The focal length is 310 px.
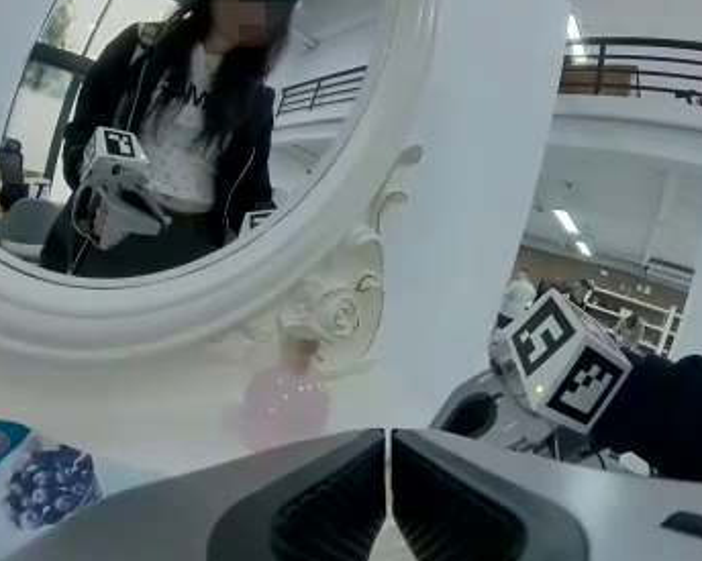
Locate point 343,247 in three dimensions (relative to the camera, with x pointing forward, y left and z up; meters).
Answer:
(0.341, 0.008, 0.036)

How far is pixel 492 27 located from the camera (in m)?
0.397

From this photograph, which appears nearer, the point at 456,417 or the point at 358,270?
the point at 456,417

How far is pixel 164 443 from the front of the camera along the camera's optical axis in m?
0.216

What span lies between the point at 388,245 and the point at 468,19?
1.187 ft

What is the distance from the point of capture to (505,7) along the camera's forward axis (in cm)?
40.3

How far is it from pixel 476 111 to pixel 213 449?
0.562 meters

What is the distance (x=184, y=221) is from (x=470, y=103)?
0.429m

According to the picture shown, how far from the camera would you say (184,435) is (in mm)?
234

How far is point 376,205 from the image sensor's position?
1.156ft

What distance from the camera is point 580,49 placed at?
220.4cm

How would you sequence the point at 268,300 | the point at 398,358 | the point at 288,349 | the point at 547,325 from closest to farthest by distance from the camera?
1. the point at 547,325
2. the point at 288,349
3. the point at 268,300
4. the point at 398,358

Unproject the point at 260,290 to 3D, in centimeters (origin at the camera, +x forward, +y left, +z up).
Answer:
(28.6, 8.4, -0.9)

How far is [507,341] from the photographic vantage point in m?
0.238

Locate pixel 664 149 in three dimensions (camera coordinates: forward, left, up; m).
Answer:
(1.591, -2.453, 1.067)

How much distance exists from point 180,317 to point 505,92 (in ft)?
2.083

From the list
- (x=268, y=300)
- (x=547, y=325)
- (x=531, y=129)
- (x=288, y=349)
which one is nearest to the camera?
(x=547, y=325)

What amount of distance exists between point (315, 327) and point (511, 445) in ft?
0.751

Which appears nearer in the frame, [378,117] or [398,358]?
[378,117]

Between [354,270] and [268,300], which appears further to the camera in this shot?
[354,270]

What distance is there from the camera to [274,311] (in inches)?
12.50

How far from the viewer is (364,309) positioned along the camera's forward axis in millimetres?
393
